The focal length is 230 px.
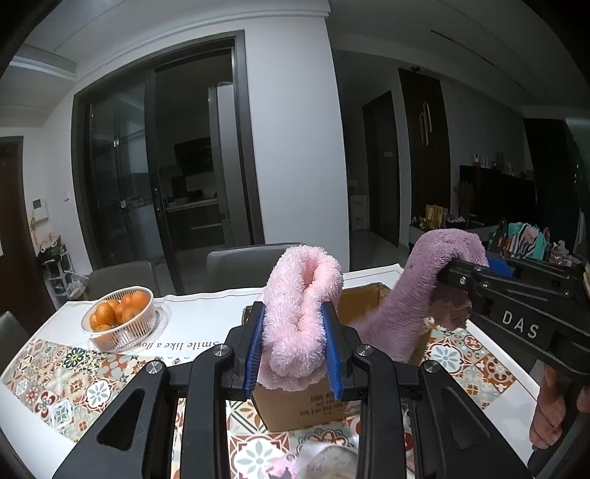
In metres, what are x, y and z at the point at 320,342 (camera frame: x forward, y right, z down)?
(0.094, 0.013, 0.041)

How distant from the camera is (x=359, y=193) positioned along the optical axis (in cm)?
379.1

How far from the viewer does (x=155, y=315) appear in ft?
1.781

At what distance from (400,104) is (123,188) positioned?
9.595 ft

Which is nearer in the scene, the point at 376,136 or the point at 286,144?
the point at 286,144

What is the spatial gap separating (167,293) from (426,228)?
8.459ft

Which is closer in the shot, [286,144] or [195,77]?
[286,144]

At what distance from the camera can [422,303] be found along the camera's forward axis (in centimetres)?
14.1

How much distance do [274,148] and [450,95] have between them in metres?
2.625

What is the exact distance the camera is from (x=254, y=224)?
1470mm

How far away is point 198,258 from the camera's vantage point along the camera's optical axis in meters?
2.880

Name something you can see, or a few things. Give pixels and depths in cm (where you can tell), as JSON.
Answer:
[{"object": "fruit basket", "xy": [120, 321]}, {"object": "cardboard box", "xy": [369, 306]}, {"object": "counter", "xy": [207, 313], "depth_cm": 58.1}]

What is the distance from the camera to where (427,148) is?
2106 millimetres

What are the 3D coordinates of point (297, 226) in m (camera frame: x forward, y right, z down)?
(1.498, 0.034, -0.163)

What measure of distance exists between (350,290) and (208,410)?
332mm

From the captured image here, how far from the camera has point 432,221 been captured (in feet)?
7.012

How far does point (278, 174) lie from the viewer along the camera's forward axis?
1374mm

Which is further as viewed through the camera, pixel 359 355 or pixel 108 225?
pixel 108 225
